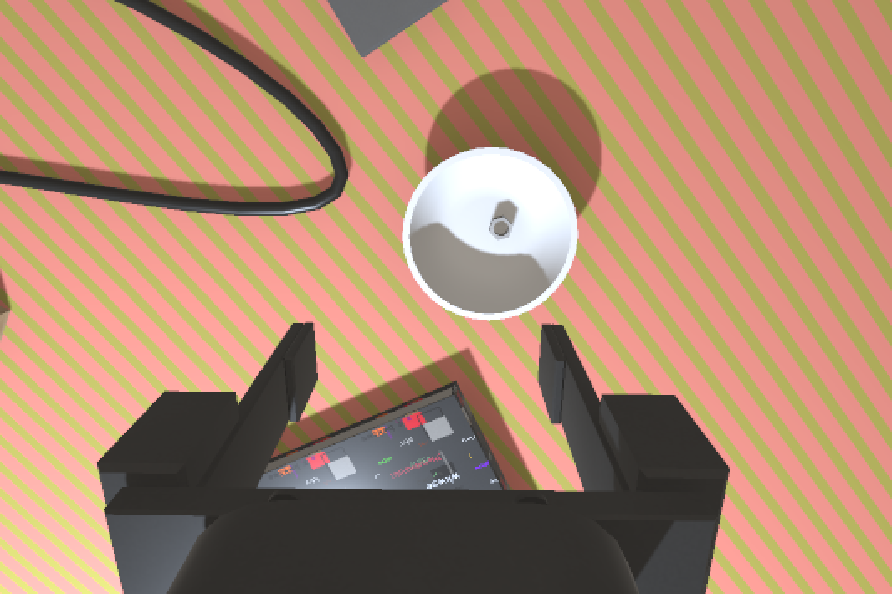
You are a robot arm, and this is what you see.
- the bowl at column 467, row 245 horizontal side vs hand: Right.
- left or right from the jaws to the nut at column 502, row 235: Right.
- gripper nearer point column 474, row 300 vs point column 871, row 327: Point column 474, row 300.
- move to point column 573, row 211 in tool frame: Right 2 inches, up 1 inch, forward 4 inches.
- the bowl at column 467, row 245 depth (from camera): 11 inches.
